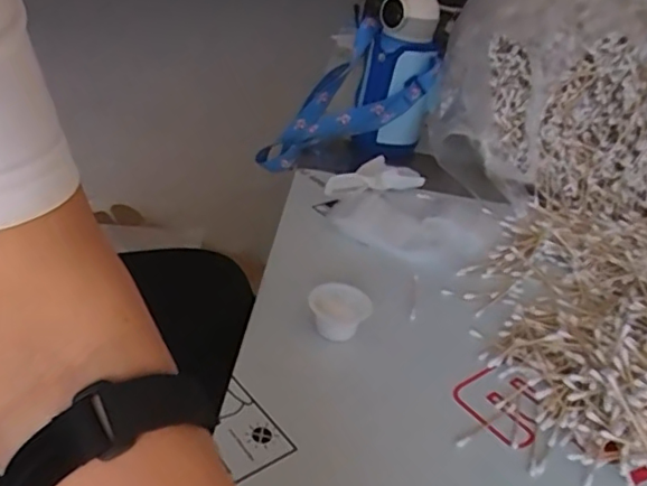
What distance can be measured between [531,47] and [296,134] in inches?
13.36

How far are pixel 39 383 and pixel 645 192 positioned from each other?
2.446 feet

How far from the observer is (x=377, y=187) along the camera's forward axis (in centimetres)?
76.3

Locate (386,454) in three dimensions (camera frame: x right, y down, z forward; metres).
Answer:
(0.045, 0.150, 0.454)

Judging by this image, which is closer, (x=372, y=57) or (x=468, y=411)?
(x=468, y=411)

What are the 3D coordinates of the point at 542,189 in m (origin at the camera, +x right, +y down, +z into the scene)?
(0.276, -0.067, 0.811)

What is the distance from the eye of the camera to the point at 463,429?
0.485m

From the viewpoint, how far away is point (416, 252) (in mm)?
662

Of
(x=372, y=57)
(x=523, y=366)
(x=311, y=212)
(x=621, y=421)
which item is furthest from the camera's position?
(x=372, y=57)

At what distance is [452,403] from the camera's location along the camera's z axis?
0.507 metres

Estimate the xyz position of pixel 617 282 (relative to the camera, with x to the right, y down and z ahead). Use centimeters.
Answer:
(30.3, 4.1, 66.3)

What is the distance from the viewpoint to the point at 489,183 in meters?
0.827

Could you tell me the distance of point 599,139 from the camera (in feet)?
2.583

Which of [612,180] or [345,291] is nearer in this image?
[345,291]

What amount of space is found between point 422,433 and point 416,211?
338mm

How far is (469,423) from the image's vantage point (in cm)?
49.0

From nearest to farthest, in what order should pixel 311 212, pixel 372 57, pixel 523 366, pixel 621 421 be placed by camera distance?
pixel 621 421, pixel 523 366, pixel 311 212, pixel 372 57

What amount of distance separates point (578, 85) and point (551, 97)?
0.042 meters

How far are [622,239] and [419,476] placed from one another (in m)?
0.424

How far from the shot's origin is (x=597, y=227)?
0.732 metres

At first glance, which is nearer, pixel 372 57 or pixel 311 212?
pixel 311 212

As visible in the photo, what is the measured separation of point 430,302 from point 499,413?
0.137m

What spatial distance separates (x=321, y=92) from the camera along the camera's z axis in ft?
3.008
